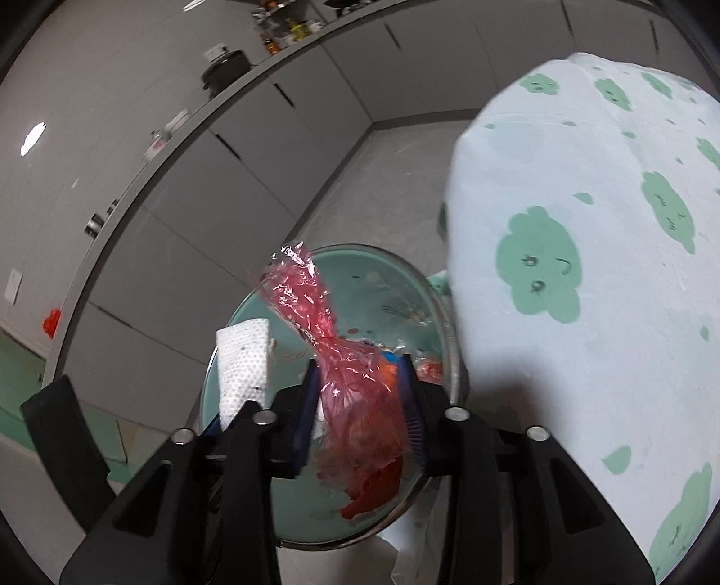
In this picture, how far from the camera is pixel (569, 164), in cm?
approximately 12.7 centimeters
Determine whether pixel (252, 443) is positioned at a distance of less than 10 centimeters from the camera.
yes
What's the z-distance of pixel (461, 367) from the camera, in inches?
approximately 4.8 inches
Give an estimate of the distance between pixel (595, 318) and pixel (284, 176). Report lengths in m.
approximately 1.265 meters
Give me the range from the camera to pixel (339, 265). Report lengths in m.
approximately 0.224 meters
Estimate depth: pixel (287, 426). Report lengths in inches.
approximately 3.0 inches
